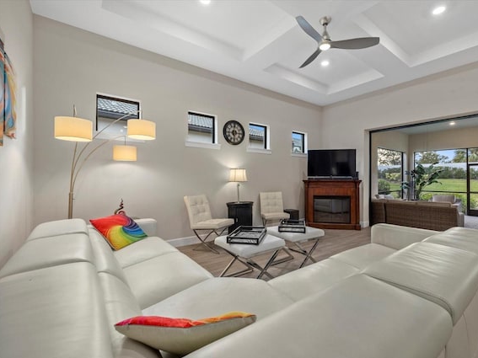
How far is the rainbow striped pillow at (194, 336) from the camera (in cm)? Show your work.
Opposite edges: (114, 325), (256, 320)
Real size ≈ 40.0 cm
Size in pixels = √((256 - 114)² + (325 - 320)²) = 142 px
Focal length ≈ 230 px
Distance = focal length · real size / size in pixels = 230 · 40.0 / 142 = 64.8 cm
